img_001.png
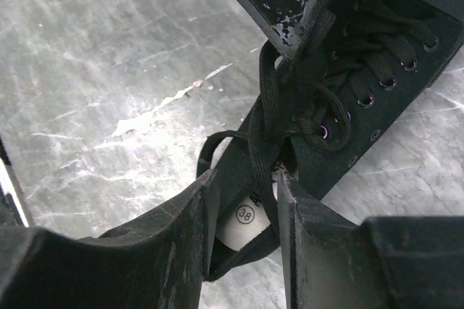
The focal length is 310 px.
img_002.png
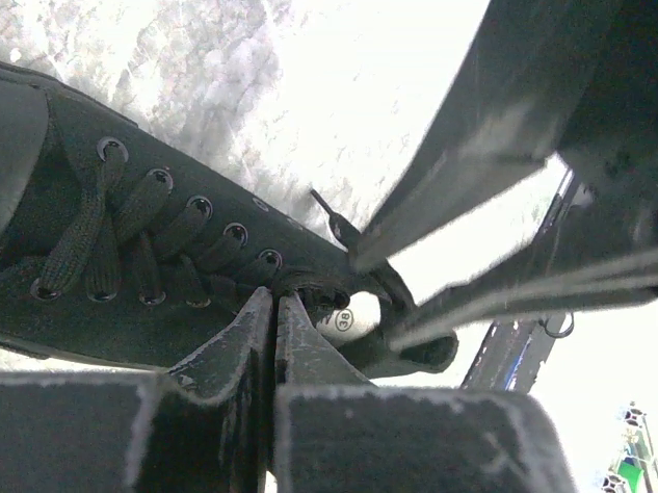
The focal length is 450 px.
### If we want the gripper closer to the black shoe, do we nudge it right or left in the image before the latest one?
right

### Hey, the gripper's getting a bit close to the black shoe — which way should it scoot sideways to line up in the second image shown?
left

